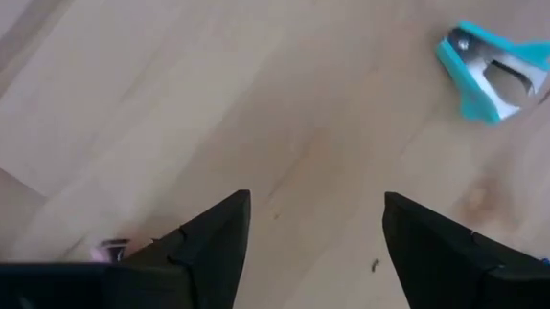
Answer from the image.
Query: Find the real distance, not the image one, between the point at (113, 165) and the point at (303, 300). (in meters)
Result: 0.133 m or so.
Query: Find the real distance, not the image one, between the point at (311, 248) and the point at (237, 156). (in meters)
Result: 0.069 m or so.
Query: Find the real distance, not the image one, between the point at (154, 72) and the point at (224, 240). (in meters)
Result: 0.118 m or so.
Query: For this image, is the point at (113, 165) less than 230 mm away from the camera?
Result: Yes.
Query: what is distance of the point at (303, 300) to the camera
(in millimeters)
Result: That's 186 mm.
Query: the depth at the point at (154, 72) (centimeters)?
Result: It's 16.2 cm away.
